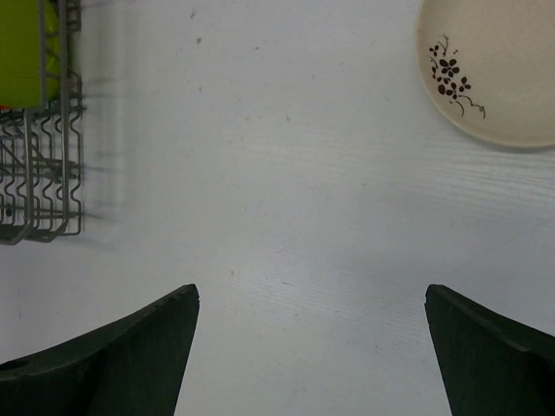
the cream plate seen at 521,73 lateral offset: Right by 0.14 meters.
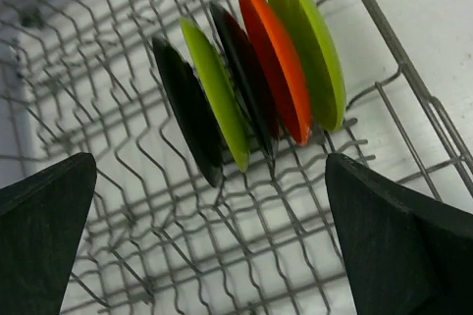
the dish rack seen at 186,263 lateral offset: Left by 0.03 meters.
